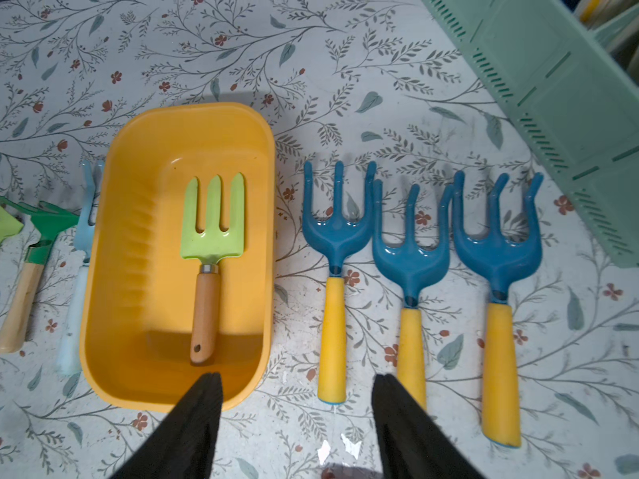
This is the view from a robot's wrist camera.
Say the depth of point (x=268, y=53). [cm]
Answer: 33.6 cm
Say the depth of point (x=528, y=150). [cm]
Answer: 29.1 cm
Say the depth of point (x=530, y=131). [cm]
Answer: 28.1 cm
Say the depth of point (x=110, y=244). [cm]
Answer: 24.4 cm
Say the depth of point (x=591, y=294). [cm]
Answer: 26.4 cm
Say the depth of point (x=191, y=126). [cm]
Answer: 27.1 cm
